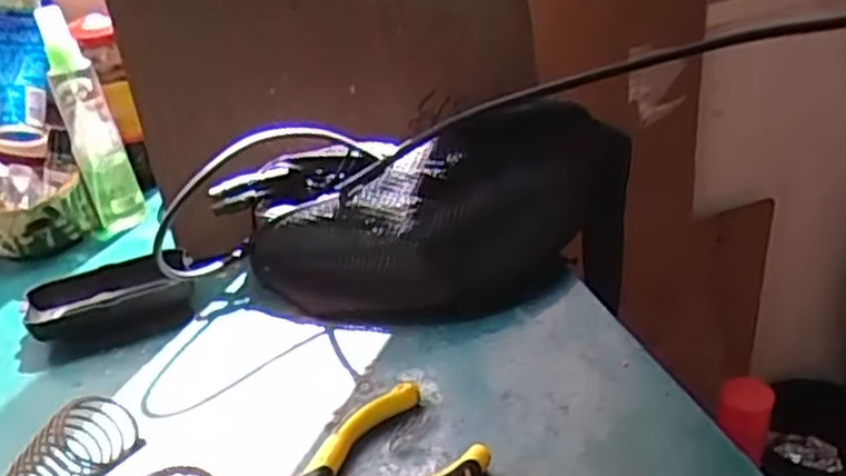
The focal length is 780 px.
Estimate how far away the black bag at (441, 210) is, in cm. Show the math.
Opposite edges: (253, 236), (623, 224)
Physical size: about 25.0 cm
Size in the image = sqrt((623 - 253)^2 + (236 - 224)^2) = 370 px
Distance from the camera = focal length * physical size / size in the image = 780 * 25.0 / 370 = 52.7 cm
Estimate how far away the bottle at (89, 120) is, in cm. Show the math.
Opposite edges: (49, 5), (127, 230)
Physical size: about 18.7 cm
Size in the image = sqrt((127 - 49)^2 + (230 - 5)^2) = 238 px
Distance from the camera = focal length * physical size / size in the image = 780 * 18.7 / 238 = 61.3 cm
